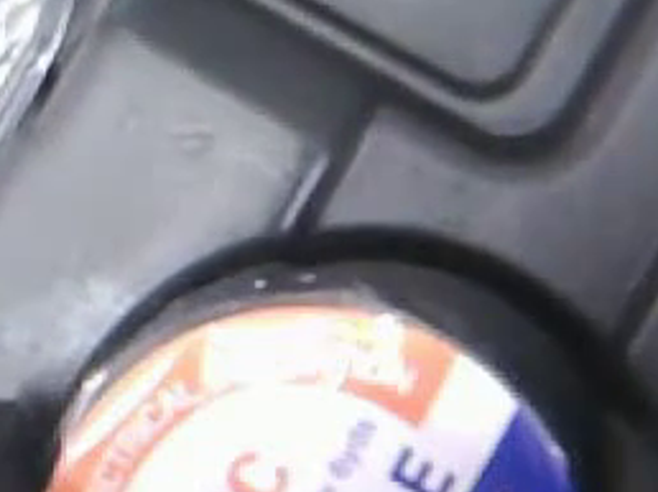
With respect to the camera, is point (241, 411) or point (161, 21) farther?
point (161, 21)

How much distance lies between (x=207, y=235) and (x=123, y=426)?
2.4 cm

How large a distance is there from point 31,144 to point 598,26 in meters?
0.060

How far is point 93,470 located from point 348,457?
2.3cm

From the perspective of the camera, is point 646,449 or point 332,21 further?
point 332,21

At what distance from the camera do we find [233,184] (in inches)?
5.04

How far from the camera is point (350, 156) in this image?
0.130 metres

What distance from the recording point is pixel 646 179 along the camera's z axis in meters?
0.127

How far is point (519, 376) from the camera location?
0.372 ft

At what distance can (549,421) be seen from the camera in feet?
0.368

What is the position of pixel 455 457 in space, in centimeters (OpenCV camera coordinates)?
(1.1, 1.8, 11.1)

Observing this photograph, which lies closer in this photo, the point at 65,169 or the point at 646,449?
the point at 646,449

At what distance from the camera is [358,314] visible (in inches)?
4.35

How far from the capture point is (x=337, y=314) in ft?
0.363

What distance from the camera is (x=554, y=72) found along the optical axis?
130mm

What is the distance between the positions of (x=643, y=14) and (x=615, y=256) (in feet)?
0.081

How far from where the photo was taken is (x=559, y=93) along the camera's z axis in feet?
0.424

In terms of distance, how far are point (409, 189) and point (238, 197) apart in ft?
0.058

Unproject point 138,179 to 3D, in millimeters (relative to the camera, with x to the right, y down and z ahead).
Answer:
(-20, -7, 129)

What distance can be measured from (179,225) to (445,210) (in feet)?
0.089

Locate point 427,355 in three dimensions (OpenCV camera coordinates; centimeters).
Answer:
(0.9, 1.0, 11.1)
